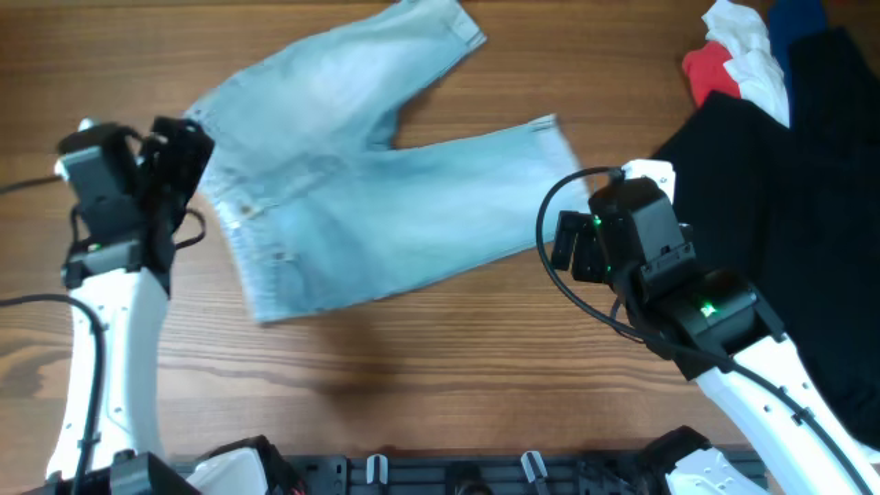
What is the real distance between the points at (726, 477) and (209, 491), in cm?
49.3
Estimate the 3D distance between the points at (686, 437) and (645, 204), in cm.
34.0
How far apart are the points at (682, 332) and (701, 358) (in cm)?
2.3
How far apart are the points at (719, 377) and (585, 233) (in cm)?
21.6
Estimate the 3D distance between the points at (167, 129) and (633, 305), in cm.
52.2
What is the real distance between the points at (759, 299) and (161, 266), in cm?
49.8
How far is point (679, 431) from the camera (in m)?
0.721
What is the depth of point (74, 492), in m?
0.416
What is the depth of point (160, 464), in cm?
41.0
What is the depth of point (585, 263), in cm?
64.8
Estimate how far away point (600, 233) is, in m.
0.545
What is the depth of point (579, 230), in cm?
64.5
